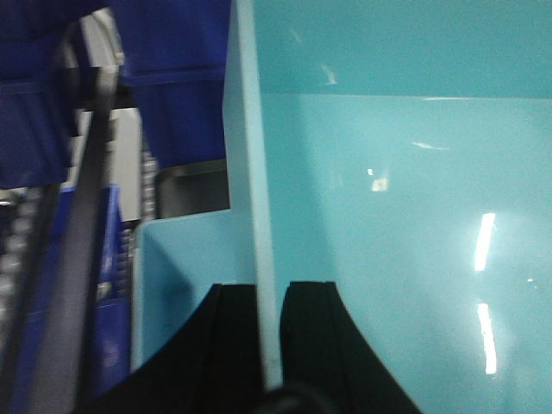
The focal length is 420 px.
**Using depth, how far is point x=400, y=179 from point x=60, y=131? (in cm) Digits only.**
56.7

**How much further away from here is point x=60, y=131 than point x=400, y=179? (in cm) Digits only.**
41.5

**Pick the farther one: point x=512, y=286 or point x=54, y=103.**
point x=54, y=103

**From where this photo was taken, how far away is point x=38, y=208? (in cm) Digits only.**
64.1

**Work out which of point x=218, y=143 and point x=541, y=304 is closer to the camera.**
point x=541, y=304

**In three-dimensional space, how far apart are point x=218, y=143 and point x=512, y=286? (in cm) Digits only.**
53.6

